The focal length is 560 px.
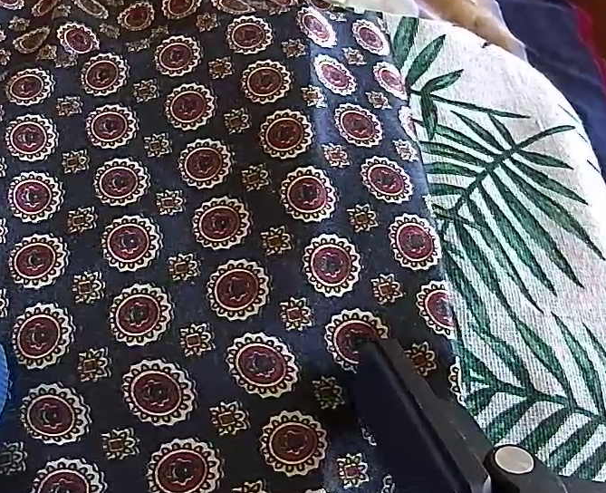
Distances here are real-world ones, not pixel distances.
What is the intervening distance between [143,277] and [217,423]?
0.126 ft

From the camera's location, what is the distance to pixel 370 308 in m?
0.131

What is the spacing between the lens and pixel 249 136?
0.153 meters

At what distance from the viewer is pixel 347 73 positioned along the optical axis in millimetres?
174

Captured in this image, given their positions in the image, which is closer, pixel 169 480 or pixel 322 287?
pixel 169 480

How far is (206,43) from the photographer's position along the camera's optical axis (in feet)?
0.566

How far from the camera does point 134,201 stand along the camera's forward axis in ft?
0.451

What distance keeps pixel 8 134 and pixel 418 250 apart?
0.115 metres

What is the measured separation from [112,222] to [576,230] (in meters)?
0.145

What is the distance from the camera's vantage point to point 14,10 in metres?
0.174

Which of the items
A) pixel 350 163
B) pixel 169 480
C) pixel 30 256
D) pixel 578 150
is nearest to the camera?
pixel 169 480

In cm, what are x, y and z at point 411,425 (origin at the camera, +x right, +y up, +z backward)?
(1.9, -2.9, -9.0)

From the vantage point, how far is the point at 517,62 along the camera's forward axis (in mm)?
227

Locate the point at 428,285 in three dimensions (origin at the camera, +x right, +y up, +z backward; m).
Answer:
(0.031, -0.010, -0.137)

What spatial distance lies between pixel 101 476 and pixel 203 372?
3.1 cm

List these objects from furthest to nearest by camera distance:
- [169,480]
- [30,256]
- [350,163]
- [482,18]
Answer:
[482,18] > [350,163] > [30,256] > [169,480]

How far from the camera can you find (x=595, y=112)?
2.220ft

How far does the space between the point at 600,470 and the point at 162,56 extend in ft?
0.576

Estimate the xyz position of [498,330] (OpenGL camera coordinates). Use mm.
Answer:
(53, -22, -144)

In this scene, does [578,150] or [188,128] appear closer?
[188,128]

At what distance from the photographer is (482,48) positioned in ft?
0.734

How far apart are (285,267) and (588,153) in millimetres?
144

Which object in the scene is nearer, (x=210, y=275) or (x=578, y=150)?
(x=210, y=275)
